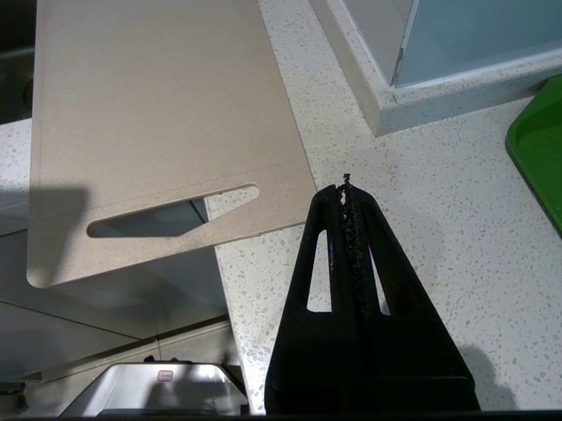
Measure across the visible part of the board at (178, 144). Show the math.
Real size ≈ 25.1 cm
Opposite edges: (31, 144), (302, 144)
Size in the image = 302 - 31 = 271 px
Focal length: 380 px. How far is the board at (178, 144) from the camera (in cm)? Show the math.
Distance = focal length * real size / size in the image = 380 * 25.1 / 271 = 35.2 cm
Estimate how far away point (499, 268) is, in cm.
30.2
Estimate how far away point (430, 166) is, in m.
0.34
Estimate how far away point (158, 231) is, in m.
0.32
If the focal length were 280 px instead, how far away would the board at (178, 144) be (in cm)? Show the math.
Distance = focal length * real size / size in the image = 280 * 25.1 / 271 = 25.9 cm
